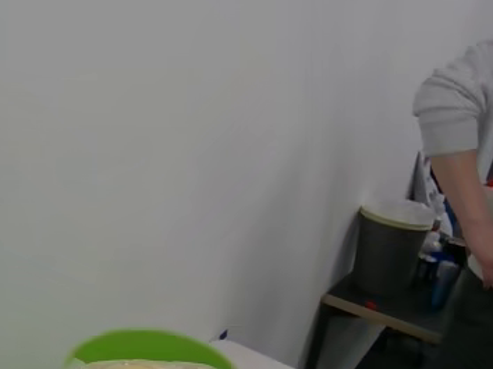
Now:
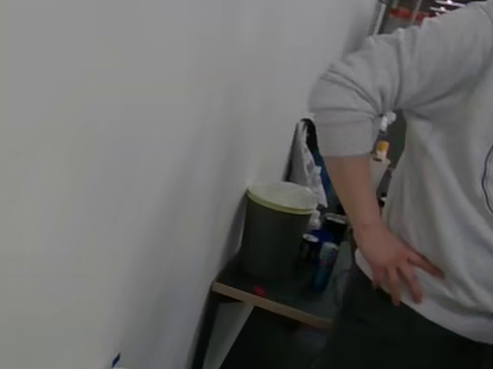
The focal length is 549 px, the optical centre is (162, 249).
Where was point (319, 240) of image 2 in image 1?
[437, 260]
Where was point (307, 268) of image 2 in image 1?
[425, 289]
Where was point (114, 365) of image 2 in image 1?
[222, 338]
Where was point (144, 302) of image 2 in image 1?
[252, 289]
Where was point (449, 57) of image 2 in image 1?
out of view
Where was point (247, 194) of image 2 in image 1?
[360, 211]
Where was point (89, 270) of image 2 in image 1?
[202, 238]
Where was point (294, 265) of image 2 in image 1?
[410, 284]
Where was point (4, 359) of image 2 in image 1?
[129, 294]
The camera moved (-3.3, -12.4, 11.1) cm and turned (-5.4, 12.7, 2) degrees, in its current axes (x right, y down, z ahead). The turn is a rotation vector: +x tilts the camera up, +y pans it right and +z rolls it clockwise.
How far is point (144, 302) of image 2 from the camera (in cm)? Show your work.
In image 1: (252, 289)
Lens distortion: small
Corrected for the turn = (252, 289) rotated by (5.4, -12.7, -2) degrees = (130, 236)
Disparity in y = 236 - 302 = -66 px
Pixels from centre = 236 - 249 = -13 px
Depth = (focal length × move down - pixels from centre × move ahead) / disparity = (549 × (-12.4) - (-13) × 11.1) / (-66) = (-6807.6 - (-144.3)) / (-66) = -6663.3 / (-66) = 101.0 cm
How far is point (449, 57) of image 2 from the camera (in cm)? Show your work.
In image 1: out of view, so can't triangulate
Depth ≈ 88.0 cm
